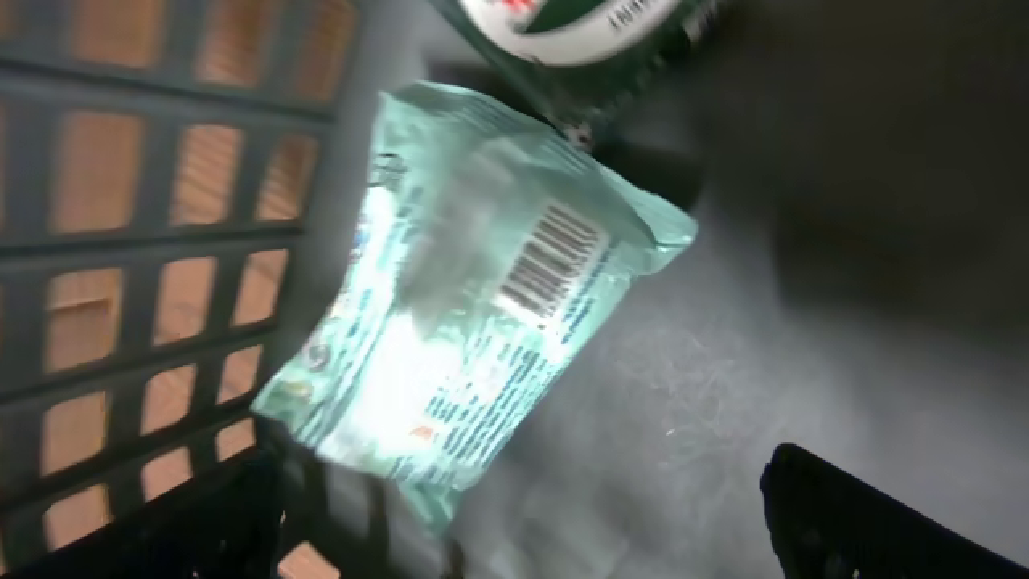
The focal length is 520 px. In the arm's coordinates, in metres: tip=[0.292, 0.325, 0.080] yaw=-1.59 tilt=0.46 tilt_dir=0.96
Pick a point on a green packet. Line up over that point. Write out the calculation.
Green packet: pixel (508, 238)
Where the gripper would land: (595, 371)
Offset right in the picture ≈ -0.013 m
Offset up in the picture ≈ 0.040 m
Picture right, in the arm's axes = (cos(yaw), sin(yaw)) = (cos(-1.59), sin(-1.59)) = (-0.019, -1.000)
Picture up, in the arm's axes = (-sin(yaw), cos(yaw)) = (1.000, -0.019)
Move = offset right × picture right + offset up × picture up = -0.013 × (-0.019, -1.000) + 0.040 × (1.000, -0.019) = (0.040, 0.012) m
New position = tip + move = (0.292, 0.325) + (0.040, 0.012) = (0.332, 0.337) m
Distance to move = √(0.040² + 0.012²) = 0.042 m
Lined up before the move (within 0.02 m)? 0.042 ≥ 0.02, so no
